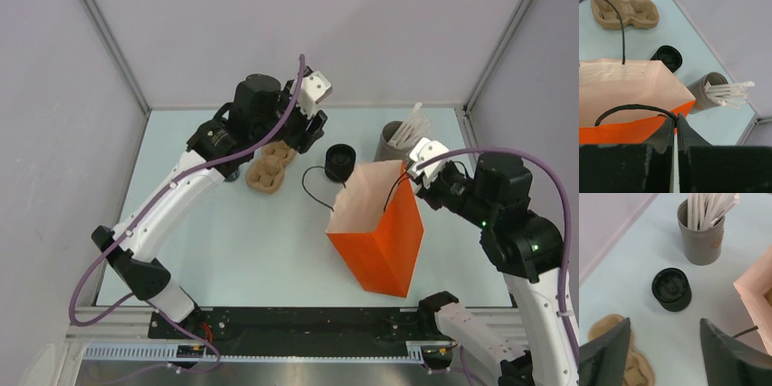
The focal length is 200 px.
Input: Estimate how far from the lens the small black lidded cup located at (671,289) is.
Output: 481 millimeters.
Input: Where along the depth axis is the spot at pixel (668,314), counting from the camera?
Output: 533 millimeters.
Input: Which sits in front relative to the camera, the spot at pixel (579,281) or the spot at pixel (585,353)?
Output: The spot at pixel (585,353).
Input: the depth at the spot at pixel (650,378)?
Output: 423 millimeters.
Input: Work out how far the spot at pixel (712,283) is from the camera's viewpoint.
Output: 546 millimeters.
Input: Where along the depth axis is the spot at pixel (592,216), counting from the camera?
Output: 561 millimeters.
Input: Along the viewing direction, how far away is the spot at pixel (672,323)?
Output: 523 millimeters.
